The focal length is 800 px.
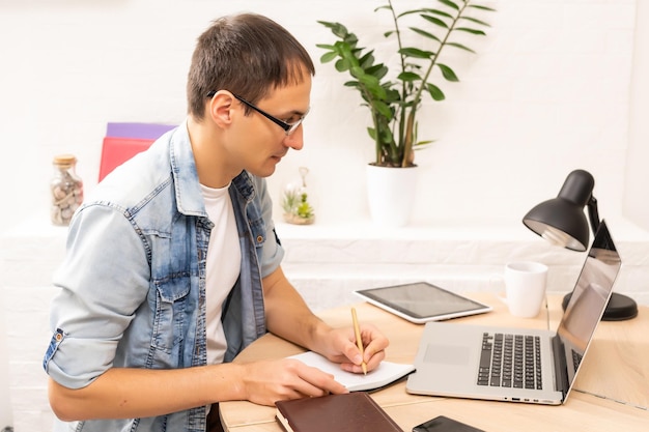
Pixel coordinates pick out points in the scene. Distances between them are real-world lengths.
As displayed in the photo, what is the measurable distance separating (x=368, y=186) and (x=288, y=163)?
0.30m

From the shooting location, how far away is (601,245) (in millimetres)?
1591

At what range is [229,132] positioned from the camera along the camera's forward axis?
151 cm

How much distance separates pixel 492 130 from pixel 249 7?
958 millimetres

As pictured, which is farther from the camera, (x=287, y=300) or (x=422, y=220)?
(x=422, y=220)

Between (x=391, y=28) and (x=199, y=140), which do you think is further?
(x=391, y=28)

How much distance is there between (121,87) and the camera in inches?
110

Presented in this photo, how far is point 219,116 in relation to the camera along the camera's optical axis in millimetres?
1493

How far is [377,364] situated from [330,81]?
1507mm

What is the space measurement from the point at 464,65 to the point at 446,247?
2.15ft

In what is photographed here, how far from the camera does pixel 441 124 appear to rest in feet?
9.37

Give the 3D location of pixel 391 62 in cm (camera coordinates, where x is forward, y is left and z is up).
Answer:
(281, -23, 54)

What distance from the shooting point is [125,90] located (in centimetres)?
279

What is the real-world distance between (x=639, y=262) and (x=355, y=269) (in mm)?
933

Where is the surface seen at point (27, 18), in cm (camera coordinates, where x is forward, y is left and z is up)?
(273, 101, 67)

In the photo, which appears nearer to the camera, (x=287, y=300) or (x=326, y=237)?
(x=287, y=300)

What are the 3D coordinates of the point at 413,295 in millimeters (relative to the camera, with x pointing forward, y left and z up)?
(1956, -215, -194)

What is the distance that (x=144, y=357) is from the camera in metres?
1.47

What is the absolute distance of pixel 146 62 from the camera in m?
2.78

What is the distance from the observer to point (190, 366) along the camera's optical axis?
1523mm

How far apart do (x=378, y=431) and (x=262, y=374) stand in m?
0.26
